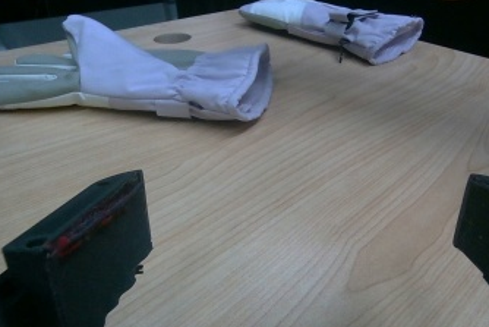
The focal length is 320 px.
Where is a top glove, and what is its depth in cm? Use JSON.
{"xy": [378, 35], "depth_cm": 34.5}
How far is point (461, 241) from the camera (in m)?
0.09
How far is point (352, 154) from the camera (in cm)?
21.9
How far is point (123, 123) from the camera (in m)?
0.25
